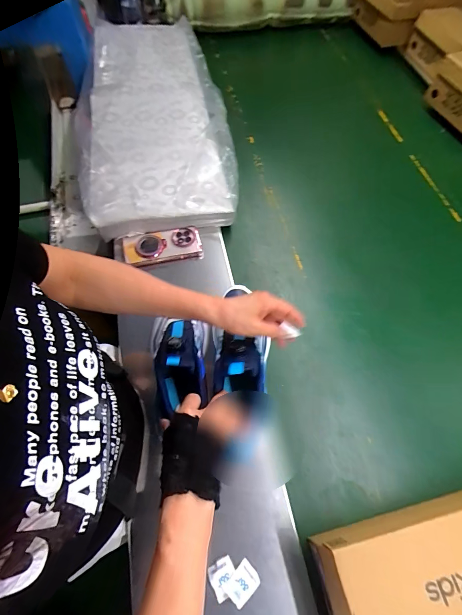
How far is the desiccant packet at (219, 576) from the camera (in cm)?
42.2
